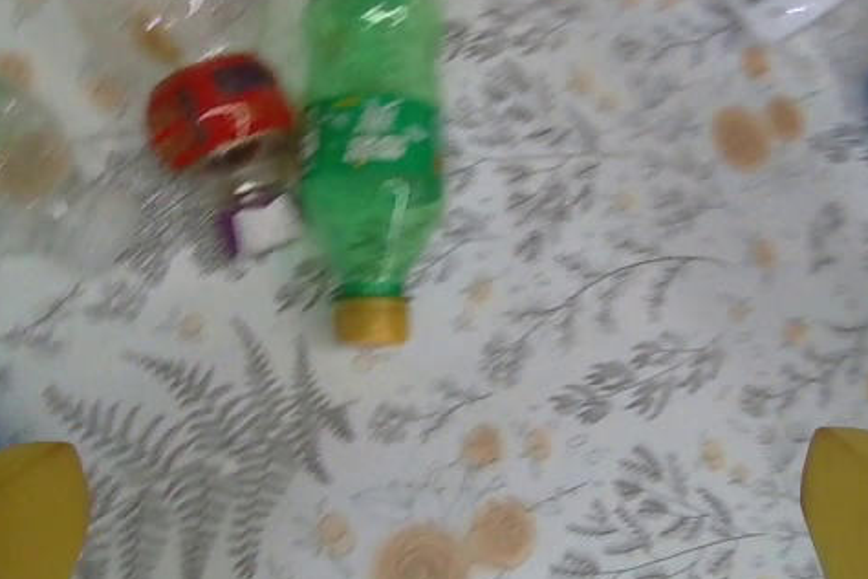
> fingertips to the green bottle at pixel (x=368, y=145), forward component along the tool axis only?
Looks like 18.3 centimeters.
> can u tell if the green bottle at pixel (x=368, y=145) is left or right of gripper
I'd say left.
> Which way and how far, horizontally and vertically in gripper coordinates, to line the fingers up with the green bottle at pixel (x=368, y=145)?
Shift 2.4 centimeters to the left and 2.4 centimeters down.
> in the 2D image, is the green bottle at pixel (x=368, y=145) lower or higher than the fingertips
In the 2D image, the green bottle at pixel (x=368, y=145) appears higher than the fingertips.
